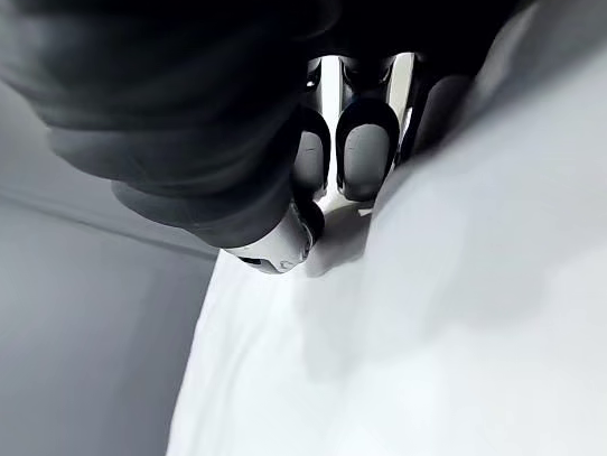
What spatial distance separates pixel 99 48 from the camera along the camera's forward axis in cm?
3.8

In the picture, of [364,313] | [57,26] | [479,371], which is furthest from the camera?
[364,313]

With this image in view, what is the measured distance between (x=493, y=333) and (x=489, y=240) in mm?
15

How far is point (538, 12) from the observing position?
0.192 feet

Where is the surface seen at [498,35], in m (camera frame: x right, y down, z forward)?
(0.040, -0.039, 0.069)

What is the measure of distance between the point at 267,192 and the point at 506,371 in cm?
5.7

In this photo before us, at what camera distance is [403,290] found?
0.07 metres

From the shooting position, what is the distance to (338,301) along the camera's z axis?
0.12 meters

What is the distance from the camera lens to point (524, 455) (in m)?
0.05

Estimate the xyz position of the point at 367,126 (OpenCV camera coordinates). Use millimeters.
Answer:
(18, -28, 95)

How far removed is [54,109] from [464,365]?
2.93 inches

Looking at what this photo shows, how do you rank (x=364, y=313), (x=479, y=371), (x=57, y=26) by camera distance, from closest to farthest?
(x=57, y=26), (x=479, y=371), (x=364, y=313)

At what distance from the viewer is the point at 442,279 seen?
0.07m

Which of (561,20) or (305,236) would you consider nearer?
(561,20)

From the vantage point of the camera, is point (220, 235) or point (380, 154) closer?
point (220, 235)

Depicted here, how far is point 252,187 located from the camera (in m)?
0.06

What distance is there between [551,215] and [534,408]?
0.109 ft

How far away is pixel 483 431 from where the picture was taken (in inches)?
2.40

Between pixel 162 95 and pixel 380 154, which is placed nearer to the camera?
pixel 162 95

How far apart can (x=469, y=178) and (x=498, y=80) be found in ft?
0.07

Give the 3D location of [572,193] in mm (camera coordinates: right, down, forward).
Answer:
(39, -5, 48)

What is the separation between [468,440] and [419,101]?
0.08m

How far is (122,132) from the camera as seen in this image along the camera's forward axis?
0.05 meters
